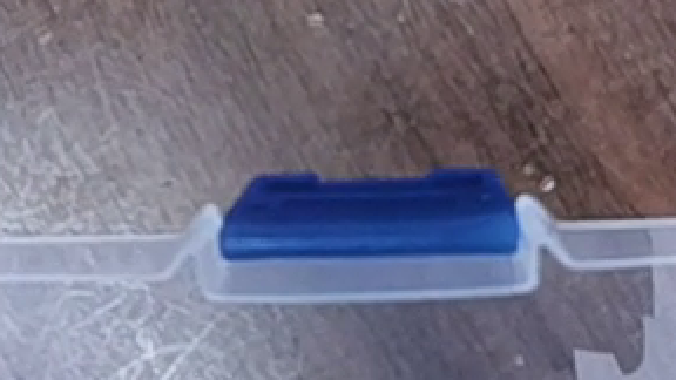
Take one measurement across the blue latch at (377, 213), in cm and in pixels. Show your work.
Real size: about 2.5 cm
Endpoints: (226, 217), (514, 211)
Apparent size = sqrt((514 - 226)^2 + (217 - 211)^2) = 288 px
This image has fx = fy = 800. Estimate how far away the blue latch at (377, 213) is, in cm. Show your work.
Distance = focal length * real size / apparent size = 800 * 2.5 / 288 = 6.9 cm
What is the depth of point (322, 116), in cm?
9.7
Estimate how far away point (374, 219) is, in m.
0.066
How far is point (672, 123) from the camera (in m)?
0.099
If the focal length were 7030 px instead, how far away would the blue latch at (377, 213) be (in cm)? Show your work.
Distance = focal length * real size / apparent size = 7030 * 2.5 / 288 = 61.0 cm
